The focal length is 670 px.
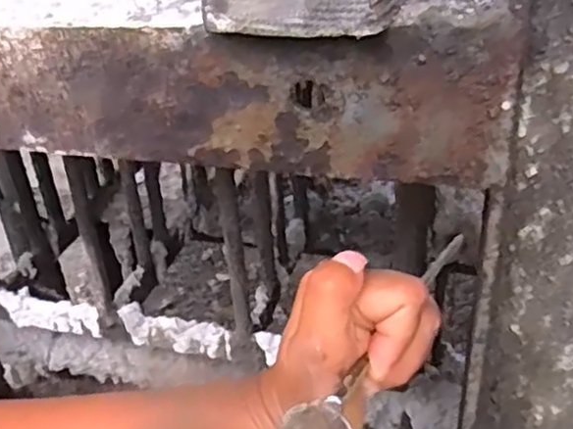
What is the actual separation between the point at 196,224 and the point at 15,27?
41.1 cm

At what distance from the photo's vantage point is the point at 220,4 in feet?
0.71

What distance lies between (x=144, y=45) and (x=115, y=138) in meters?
0.05

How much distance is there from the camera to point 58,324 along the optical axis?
54.5 centimetres

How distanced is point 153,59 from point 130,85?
1.6cm

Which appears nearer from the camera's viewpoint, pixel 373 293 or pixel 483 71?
pixel 483 71

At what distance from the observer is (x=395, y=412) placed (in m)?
0.52

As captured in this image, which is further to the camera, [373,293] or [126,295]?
[126,295]

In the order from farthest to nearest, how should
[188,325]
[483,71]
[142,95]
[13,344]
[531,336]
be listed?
[13,344] → [188,325] → [531,336] → [142,95] → [483,71]

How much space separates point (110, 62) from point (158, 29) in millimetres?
26

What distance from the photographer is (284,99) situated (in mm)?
241

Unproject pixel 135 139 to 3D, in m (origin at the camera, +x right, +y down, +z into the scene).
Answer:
(-0.061, -0.030, 0.268)

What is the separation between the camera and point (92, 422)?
1.038 feet

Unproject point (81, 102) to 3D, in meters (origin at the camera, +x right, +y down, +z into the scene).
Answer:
(-0.083, -0.046, 0.267)

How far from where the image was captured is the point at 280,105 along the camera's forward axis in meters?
0.24

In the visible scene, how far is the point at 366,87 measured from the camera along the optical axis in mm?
230

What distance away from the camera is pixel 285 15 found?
21.1 centimetres

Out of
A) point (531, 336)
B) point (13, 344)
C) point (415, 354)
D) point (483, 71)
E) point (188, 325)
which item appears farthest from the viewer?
point (13, 344)

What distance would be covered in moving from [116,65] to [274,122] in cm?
6.6

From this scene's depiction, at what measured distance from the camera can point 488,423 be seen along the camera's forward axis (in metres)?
0.37

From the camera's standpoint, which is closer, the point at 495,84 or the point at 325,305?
the point at 495,84

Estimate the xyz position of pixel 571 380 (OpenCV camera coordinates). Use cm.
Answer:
(14.1, 8.2, 34.4)

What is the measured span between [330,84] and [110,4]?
3.94 inches
